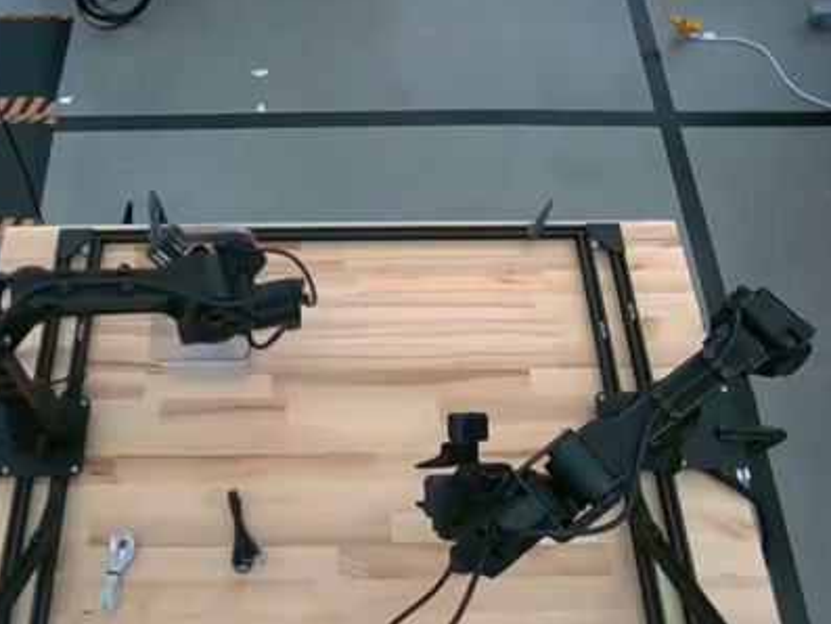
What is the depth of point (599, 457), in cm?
62.9
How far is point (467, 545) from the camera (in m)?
0.656
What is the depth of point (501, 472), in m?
0.734
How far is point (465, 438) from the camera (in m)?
0.759
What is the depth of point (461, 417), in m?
0.762
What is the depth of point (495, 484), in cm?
71.6
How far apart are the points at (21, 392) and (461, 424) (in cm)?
53.9
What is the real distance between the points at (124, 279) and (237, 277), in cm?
13.9
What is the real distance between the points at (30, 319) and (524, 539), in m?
0.534
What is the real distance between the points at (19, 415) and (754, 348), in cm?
85.4
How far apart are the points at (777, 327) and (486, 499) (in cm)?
34.0
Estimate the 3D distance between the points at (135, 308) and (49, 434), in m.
0.326
